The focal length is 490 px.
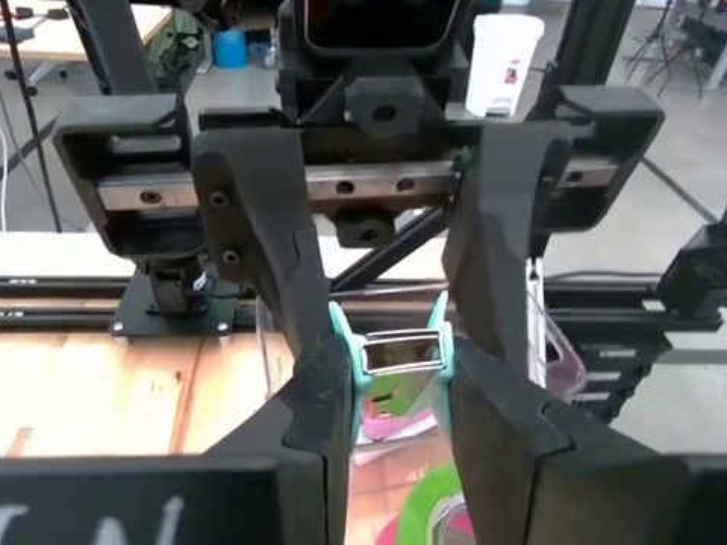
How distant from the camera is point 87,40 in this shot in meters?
0.397

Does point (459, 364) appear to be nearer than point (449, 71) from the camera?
Yes

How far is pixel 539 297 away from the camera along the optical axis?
51.1cm

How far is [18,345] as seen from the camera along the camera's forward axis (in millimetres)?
505

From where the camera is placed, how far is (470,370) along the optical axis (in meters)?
0.088

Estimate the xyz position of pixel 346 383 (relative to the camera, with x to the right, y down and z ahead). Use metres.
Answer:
(-0.003, 0.019, 0.082)

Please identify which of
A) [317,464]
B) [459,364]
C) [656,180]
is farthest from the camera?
[656,180]

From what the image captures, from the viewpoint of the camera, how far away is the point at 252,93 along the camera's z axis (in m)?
3.608

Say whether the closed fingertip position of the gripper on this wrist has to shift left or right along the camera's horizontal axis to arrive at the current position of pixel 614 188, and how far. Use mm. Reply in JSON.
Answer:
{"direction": "right", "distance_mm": 84}

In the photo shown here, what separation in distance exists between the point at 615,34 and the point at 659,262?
2.139 meters

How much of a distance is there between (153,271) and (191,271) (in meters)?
0.037

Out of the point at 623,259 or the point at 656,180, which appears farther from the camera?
the point at 656,180

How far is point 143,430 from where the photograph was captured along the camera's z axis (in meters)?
0.440

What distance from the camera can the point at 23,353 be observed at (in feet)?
1.634

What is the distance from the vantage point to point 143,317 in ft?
1.708

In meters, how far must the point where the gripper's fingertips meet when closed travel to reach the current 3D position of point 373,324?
0.427

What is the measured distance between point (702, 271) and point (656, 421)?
3.720 feet

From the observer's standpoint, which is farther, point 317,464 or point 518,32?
point 518,32

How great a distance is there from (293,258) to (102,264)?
573 millimetres

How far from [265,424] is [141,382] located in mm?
474

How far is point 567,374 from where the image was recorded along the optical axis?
1.471 ft

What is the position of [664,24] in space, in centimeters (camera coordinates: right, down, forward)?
(275.0, -226.7, 450.5)

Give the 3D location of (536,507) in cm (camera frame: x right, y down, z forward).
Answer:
(2.2, 3.0, 6.3)

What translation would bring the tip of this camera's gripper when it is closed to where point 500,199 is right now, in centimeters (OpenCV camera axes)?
(3.0, -4.1, 3.0)

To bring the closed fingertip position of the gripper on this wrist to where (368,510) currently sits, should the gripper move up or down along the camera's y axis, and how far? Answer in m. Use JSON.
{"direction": "down", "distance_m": 0.175}

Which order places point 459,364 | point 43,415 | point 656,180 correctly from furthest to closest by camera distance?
point 656,180 > point 43,415 > point 459,364

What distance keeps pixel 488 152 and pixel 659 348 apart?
22.56 inches
